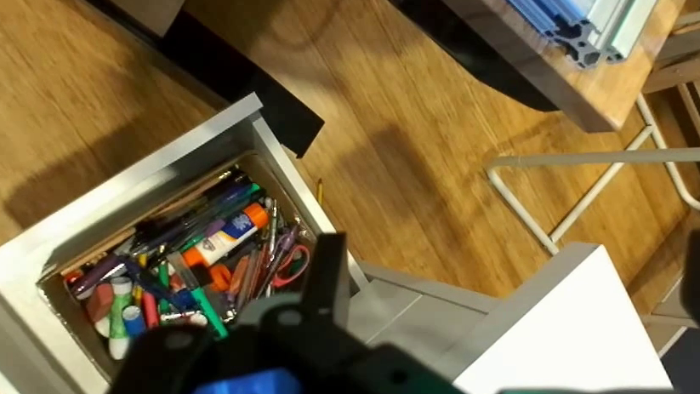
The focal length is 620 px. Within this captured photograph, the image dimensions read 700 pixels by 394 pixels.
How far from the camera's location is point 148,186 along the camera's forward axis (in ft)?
2.067

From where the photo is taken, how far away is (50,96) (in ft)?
3.272

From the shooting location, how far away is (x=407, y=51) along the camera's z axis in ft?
4.036

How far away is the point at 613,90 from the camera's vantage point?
1.240 ft

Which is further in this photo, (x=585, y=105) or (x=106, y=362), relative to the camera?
(x=106, y=362)

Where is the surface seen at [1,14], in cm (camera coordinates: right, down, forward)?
(-51.8, -27.4, 96.9)

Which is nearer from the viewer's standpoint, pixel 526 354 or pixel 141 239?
pixel 526 354

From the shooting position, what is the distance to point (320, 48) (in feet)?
3.813

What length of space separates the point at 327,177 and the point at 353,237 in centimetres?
12.7

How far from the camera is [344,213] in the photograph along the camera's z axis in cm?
118.9

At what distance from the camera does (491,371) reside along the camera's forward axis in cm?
41.4

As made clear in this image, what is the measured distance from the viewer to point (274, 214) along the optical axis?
0.708 m

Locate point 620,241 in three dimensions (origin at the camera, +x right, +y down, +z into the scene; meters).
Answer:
(0.668, 0.110, 1.498)

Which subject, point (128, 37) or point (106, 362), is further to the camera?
point (128, 37)

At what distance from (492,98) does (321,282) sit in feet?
4.063

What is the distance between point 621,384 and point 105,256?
0.491 meters

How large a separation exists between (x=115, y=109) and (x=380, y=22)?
0.509m

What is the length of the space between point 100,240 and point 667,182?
4.576ft

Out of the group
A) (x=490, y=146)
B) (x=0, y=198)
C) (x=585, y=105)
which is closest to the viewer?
(x=585, y=105)

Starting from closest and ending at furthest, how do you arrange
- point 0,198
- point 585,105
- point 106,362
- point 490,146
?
point 585,105 < point 106,362 < point 0,198 < point 490,146

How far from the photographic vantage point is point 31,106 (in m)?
0.988

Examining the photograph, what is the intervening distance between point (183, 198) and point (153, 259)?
7.0 cm

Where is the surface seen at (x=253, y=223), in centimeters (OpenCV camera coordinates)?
(-10.5, 2.9, 70.1)
